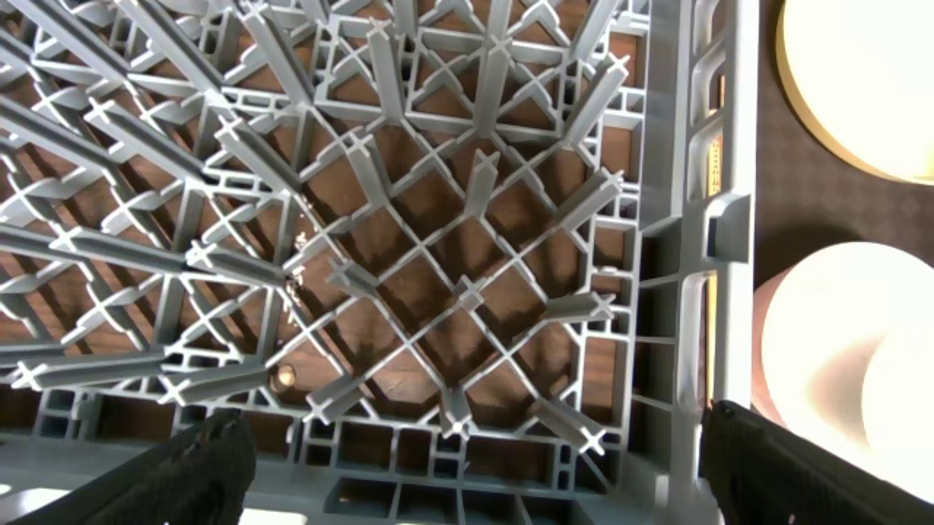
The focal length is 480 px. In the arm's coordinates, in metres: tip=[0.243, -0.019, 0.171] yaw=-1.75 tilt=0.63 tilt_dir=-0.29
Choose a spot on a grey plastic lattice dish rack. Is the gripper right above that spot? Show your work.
Grey plastic lattice dish rack: at (132, 92)
Where the gripper would land: (443, 374)
Gap right in the image: about -0.180 m
Gap up in the image: about 0.156 m
Image right, in the arm's axes = (cos(yaw), sin(yaw)) = (cos(-1.75), sin(-1.75)) = (-0.178, -0.984)
Image up, in the arm's axes = (-sin(yaw), cos(yaw)) = (0.984, -0.178)
Move = gap right * image right + gap up * image up = -0.180 * (-0.178, -0.984) + 0.156 * (0.984, -0.178) = (0.186, 0.149) m
New position = tip + move = (0.243, -0.019) + (0.186, 0.149) = (0.429, 0.130) m
Distance to move = sqrt(0.186^2 + 0.149^2) = 0.238 m
Lined up (within 0.02 m)? 0.238 >= 0.02, so no
